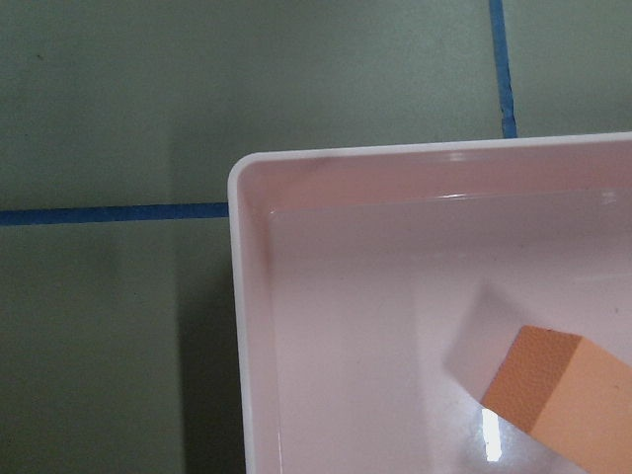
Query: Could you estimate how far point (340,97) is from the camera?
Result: Looks like 32.2 centimeters.
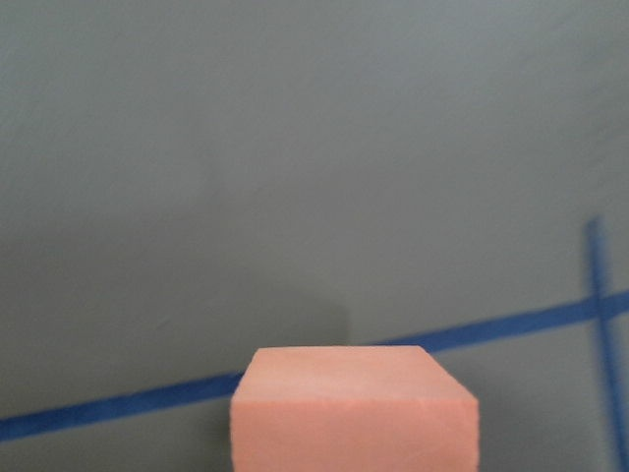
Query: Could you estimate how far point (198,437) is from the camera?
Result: Looks like 18.9 centimeters.
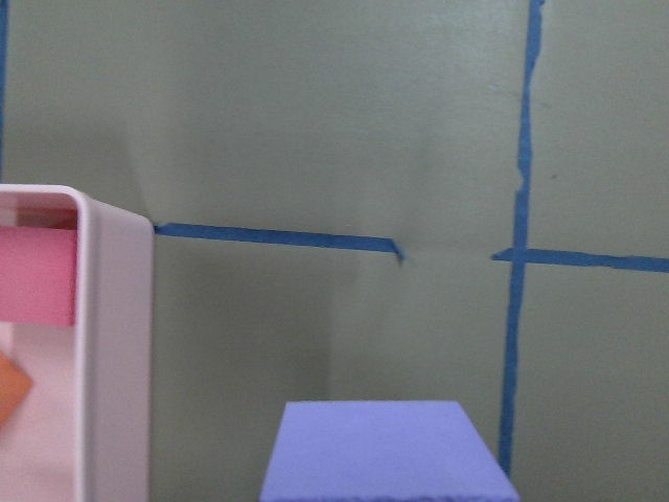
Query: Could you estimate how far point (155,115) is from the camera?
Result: Looks like 36.2 centimeters.
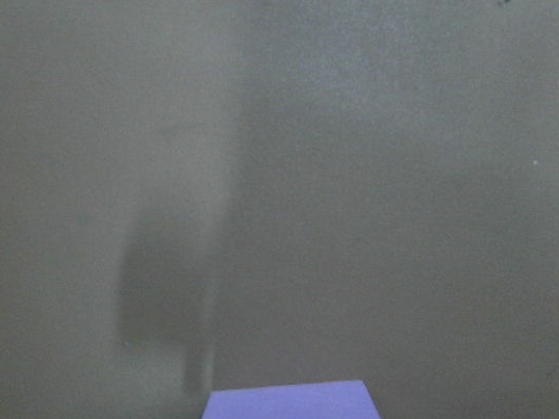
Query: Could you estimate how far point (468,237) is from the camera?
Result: Looks like 19.0 centimeters.
